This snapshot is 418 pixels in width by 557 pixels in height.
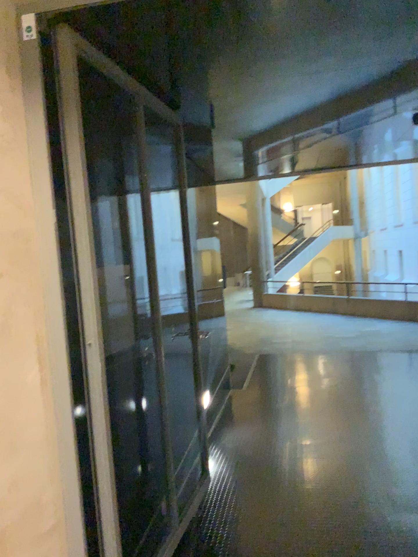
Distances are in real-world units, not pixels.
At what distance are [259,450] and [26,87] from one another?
10.7 ft

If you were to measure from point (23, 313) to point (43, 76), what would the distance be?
88 cm

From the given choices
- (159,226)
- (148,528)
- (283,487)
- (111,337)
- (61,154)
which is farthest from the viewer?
(283,487)

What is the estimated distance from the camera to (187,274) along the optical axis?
10.3 feet

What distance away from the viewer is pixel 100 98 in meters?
2.18

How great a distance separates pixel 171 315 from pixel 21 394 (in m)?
1.59

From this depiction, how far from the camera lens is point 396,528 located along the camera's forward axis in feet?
8.50

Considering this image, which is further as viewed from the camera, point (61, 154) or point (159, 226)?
point (159, 226)

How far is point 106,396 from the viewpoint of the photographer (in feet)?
6.33

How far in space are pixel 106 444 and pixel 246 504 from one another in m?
1.53

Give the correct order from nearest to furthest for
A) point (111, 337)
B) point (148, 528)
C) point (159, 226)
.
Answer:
point (111, 337)
point (148, 528)
point (159, 226)

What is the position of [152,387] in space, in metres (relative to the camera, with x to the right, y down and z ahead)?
(-0.33, 0.67, 2.70)

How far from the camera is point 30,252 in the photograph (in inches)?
65.5

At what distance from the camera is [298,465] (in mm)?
3508

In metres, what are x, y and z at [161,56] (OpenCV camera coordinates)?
(-0.23, -1.05, 2.25)

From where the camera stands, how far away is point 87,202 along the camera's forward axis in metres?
1.84

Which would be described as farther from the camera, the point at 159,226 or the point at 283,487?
the point at 283,487

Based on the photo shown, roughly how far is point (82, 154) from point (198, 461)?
249 cm

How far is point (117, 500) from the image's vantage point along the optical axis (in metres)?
2.49

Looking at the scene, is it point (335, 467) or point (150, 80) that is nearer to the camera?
point (150, 80)

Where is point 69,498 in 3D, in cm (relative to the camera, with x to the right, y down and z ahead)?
(-53, 86, 175)

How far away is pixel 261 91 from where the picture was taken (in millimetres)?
2666

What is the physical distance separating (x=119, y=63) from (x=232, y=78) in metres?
0.70
